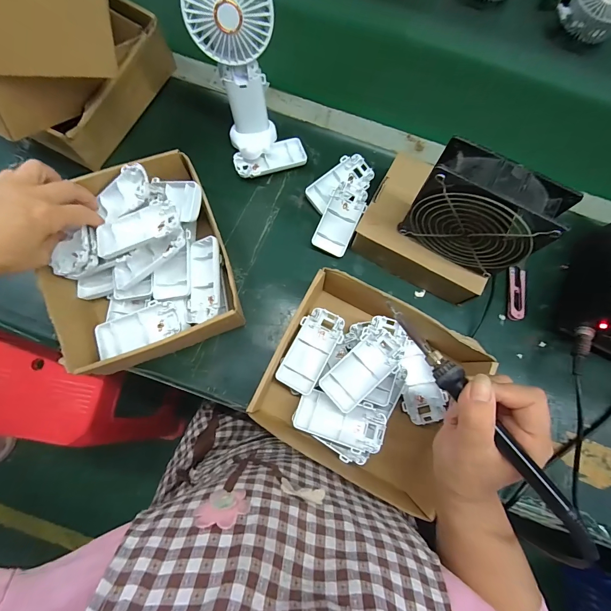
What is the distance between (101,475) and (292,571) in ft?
4.026

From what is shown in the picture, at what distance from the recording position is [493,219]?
298mm

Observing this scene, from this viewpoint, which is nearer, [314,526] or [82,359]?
[314,526]

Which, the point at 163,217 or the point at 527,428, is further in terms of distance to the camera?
the point at 163,217

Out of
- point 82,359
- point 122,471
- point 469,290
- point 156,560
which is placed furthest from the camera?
point 122,471

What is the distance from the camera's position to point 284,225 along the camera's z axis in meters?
0.441

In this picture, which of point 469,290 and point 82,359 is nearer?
point 82,359

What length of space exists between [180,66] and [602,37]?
26.43 inches

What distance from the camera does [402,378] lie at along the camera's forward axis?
0.368 m

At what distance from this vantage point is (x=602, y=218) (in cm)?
43.2

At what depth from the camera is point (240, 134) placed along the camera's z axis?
0.441m

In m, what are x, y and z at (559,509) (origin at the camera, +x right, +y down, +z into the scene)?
(0.166, 0.133, 0.214)

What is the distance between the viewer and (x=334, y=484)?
0.326m

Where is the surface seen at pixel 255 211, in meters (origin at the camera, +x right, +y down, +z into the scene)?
(-0.067, -0.127, 0.442)

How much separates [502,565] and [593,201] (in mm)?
475

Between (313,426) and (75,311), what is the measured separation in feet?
0.965

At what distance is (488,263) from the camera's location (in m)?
0.350

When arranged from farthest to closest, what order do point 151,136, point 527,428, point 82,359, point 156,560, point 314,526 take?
point 151,136, point 82,359, point 314,526, point 527,428, point 156,560

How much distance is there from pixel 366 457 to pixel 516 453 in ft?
0.555

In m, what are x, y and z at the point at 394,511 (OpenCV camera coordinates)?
(0.086, 0.199, 0.317)

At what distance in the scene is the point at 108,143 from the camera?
43.5 centimetres

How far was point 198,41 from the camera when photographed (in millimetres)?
341

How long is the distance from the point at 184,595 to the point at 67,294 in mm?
319
